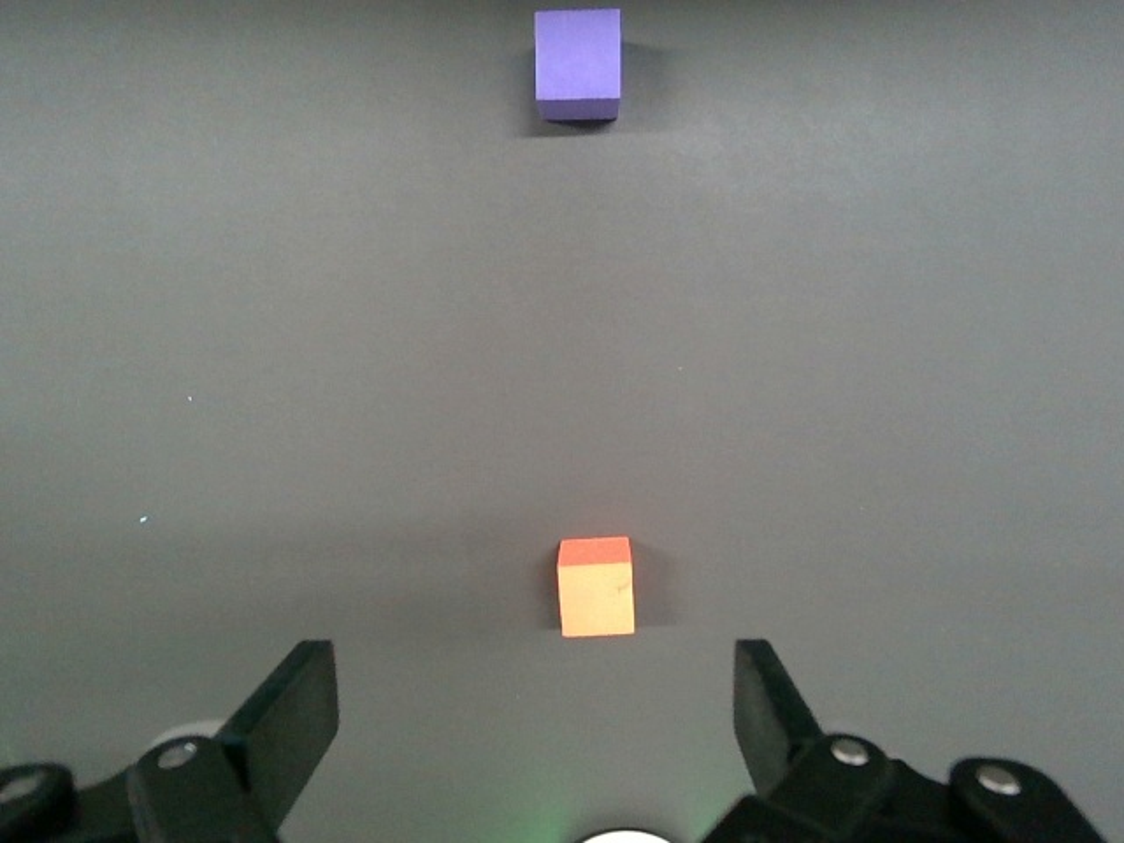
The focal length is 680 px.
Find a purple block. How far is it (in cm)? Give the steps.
Location: (580, 39)
Edges: (535, 66), (620, 64)
Size in the image = √((620 − 535)² + (66 − 64)²) = 85 px
True size ≈ 6.1 cm
Depth = focal length × true size / size in the image = 680 × 6.1 / 85 = 48.8 cm
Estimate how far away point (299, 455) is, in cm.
60.7
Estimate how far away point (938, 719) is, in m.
0.629
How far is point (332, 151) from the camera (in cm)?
55.8
